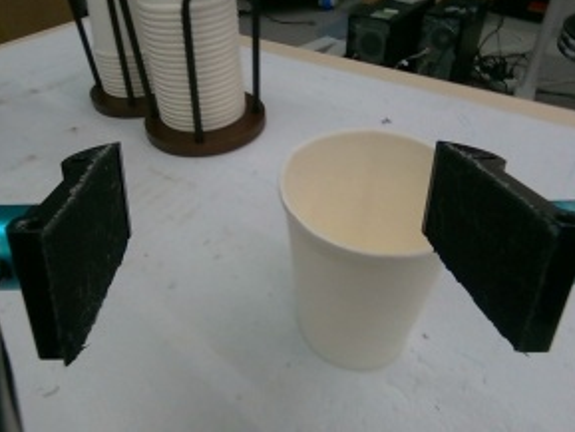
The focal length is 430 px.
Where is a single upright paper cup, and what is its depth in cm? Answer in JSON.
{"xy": [359, 253], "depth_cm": 13.7}
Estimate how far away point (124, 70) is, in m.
0.386
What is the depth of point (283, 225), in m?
0.279
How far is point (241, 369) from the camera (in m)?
0.204
